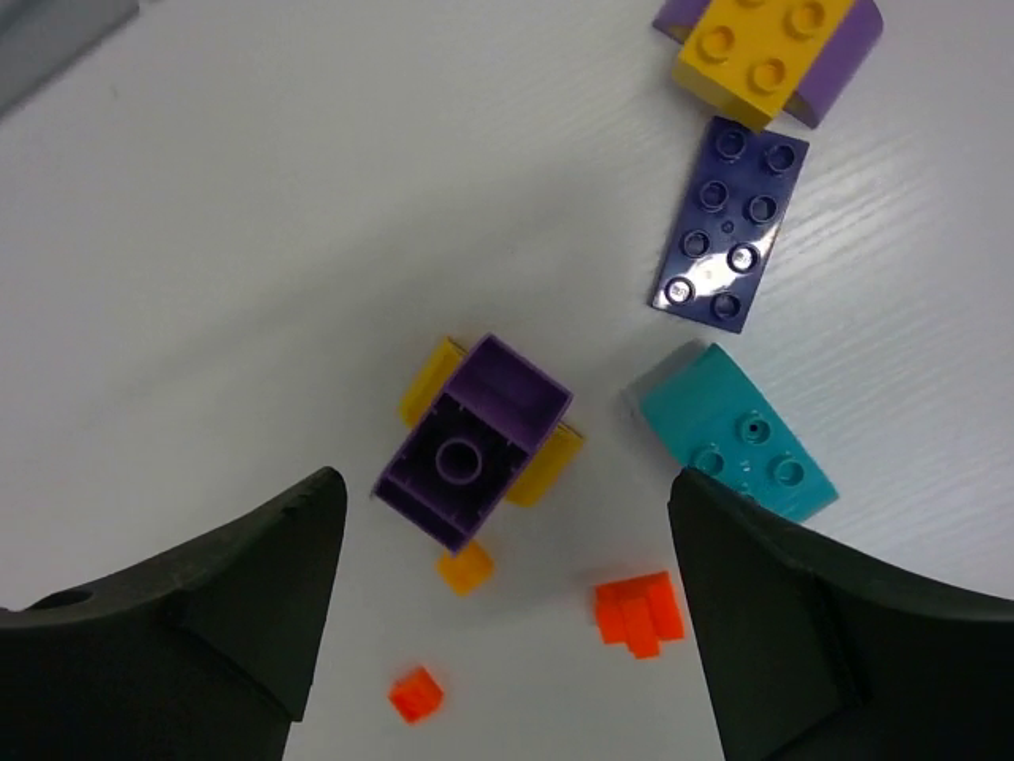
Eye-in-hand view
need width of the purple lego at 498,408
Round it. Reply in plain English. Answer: The purple lego at 498,408 is approximately 3 cm in width.
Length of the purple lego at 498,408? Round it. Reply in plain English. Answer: Lengthwise, the purple lego at 498,408 comes in at around 6 cm.
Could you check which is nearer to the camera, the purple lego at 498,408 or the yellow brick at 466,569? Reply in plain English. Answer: Of the purple lego at 498,408 and the yellow brick at 466,569, the one in front from the camera's view is the purple lego.
